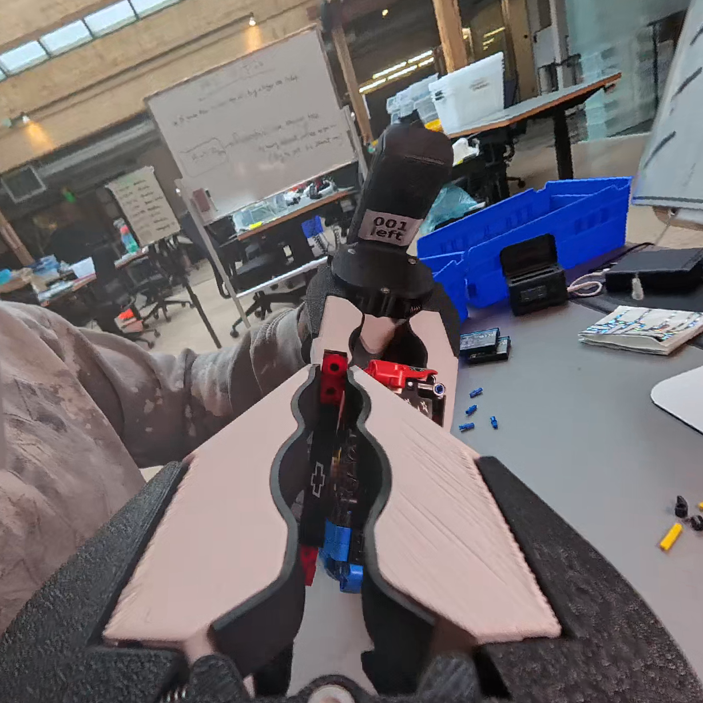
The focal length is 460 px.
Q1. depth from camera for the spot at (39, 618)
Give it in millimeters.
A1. ~59 mm.

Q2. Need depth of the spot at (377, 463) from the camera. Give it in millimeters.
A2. ~97 mm.

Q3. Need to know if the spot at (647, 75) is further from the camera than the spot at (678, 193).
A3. Yes.

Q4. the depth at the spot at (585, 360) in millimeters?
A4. ~534 mm.

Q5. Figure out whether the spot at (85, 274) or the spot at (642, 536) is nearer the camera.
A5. The spot at (642, 536).

